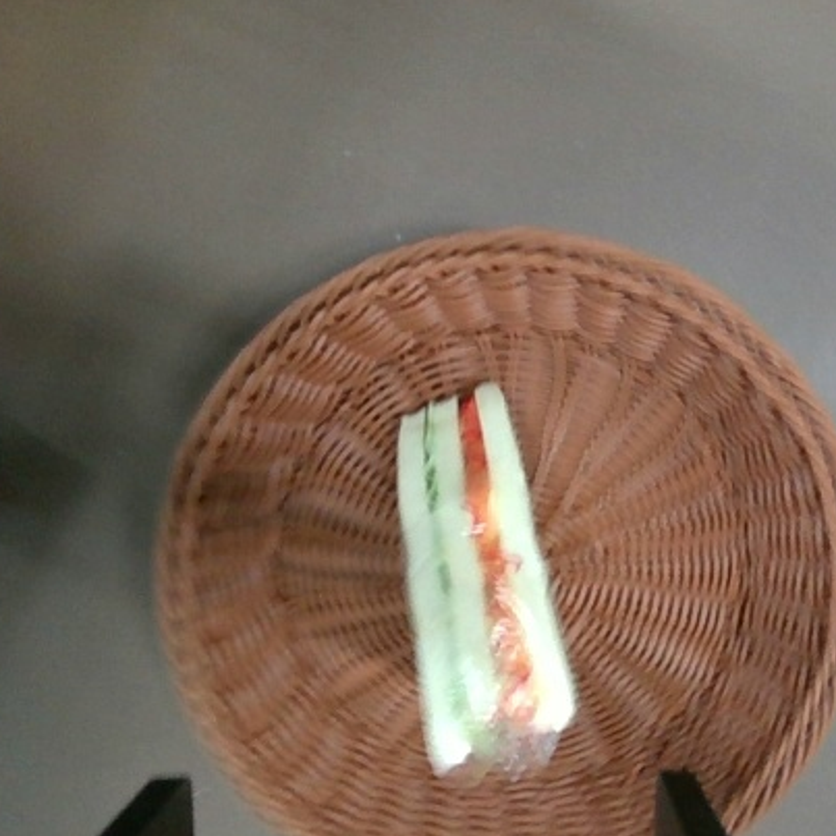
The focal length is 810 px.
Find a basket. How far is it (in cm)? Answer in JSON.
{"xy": [743, 478], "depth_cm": 36.1}
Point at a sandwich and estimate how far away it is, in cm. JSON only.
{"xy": [482, 579], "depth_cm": 28.7}
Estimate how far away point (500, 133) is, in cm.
35.6
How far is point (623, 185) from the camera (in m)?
0.361
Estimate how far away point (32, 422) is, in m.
0.370
